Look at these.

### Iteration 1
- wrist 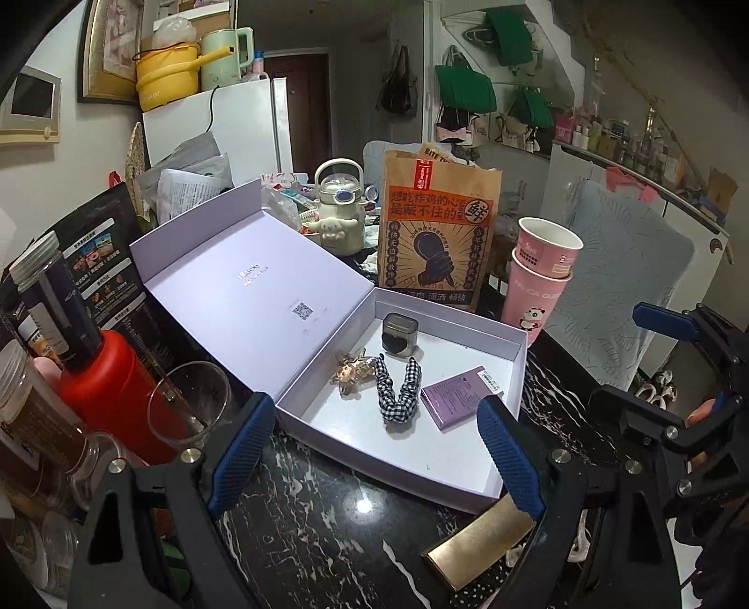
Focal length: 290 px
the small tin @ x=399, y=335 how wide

Approximately 1.7 inches.


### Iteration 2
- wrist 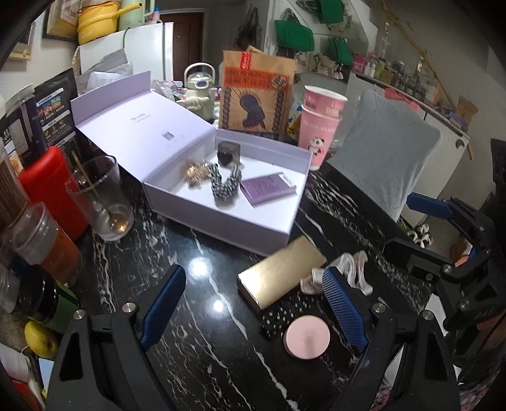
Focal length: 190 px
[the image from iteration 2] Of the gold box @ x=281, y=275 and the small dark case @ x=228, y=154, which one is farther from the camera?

The small dark case.

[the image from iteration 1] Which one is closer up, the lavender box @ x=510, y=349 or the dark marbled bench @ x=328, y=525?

The dark marbled bench.

